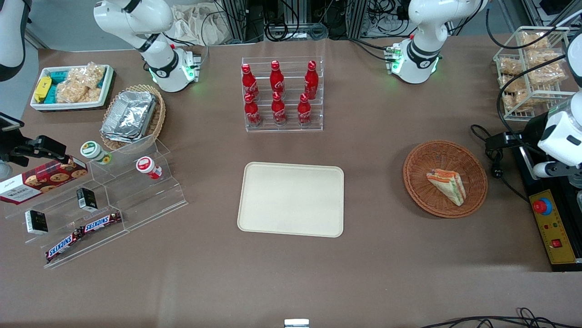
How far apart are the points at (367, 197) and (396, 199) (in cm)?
10.5
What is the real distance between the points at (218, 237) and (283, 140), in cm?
43.6
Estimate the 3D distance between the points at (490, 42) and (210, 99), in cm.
125.8
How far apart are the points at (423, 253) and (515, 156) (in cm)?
51.6
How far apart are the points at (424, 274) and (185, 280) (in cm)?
79.4
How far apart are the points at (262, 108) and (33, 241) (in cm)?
97.2
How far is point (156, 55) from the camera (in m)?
1.113
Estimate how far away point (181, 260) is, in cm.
102.6
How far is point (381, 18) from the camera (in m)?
2.237
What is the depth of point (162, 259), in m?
1.021
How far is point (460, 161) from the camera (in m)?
1.095
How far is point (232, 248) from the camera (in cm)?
103.2
